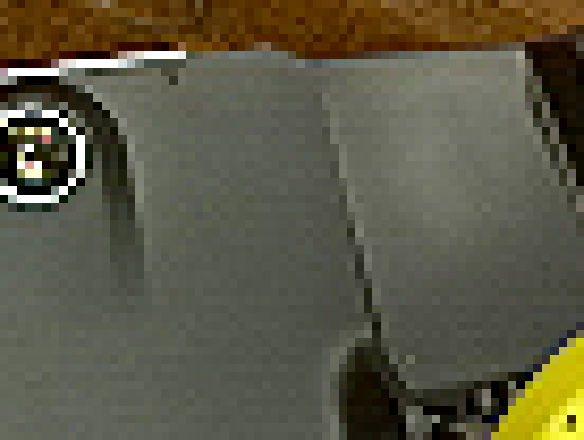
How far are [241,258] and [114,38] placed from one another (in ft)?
1.241

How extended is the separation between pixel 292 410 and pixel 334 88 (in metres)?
0.207

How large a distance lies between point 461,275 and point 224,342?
159 millimetres

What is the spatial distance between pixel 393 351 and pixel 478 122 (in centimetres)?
18.3

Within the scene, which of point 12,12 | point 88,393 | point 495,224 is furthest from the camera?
point 12,12

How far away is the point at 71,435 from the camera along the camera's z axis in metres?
0.391

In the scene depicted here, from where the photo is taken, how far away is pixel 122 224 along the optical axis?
0.428 meters

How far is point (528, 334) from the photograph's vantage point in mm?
476

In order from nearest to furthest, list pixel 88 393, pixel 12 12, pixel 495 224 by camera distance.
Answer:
1. pixel 88 393
2. pixel 495 224
3. pixel 12 12

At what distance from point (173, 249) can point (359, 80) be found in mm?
172

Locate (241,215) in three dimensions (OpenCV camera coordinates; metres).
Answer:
(-0.029, -0.002, 0.446)

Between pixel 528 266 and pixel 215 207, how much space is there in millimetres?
211

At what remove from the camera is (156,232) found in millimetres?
431

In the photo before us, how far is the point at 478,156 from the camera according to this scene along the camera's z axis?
1.709 ft

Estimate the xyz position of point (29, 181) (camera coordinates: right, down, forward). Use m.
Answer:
(-0.141, -0.020, 0.422)

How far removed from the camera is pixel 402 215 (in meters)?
0.482

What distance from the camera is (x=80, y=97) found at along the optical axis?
0.441 metres

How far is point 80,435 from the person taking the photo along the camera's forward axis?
0.392m

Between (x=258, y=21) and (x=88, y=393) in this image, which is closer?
(x=88, y=393)

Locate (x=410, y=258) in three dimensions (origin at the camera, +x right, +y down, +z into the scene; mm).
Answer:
(74, 24, 472)

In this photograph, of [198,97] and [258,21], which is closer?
[198,97]

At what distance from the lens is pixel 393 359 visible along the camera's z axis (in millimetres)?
439

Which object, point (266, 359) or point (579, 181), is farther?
point (579, 181)
